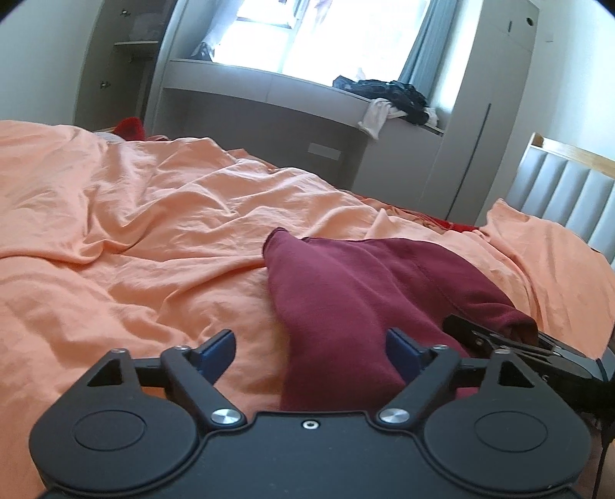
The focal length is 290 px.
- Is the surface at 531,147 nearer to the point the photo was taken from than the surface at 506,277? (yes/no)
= no
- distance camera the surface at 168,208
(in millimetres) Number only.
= 378
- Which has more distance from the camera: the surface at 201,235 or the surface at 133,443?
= surface at 201,235
